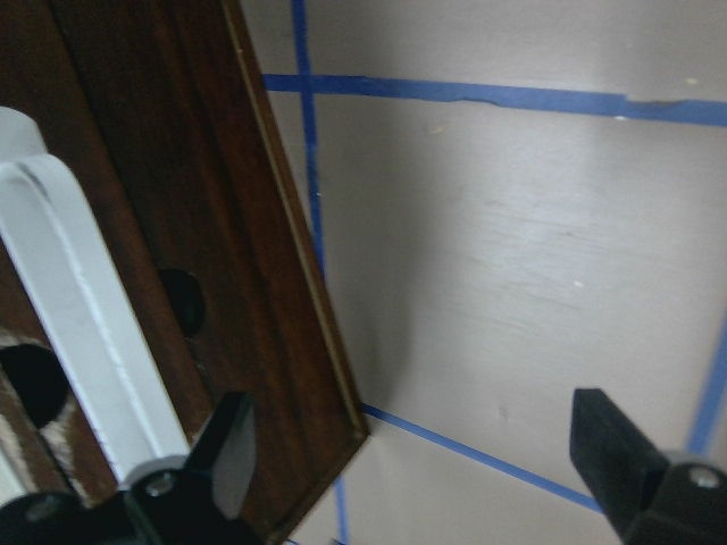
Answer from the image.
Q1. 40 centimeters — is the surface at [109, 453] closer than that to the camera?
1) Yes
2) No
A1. 1

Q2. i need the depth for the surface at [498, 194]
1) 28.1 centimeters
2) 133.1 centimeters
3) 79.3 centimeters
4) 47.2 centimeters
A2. 1

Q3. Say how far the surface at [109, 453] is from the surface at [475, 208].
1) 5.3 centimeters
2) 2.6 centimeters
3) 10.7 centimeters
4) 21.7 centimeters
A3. 4

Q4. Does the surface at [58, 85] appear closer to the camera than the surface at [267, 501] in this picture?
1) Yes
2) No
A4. 1

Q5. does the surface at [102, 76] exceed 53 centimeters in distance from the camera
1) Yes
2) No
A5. 2

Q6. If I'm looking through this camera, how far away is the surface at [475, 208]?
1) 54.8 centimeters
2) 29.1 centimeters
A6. 2

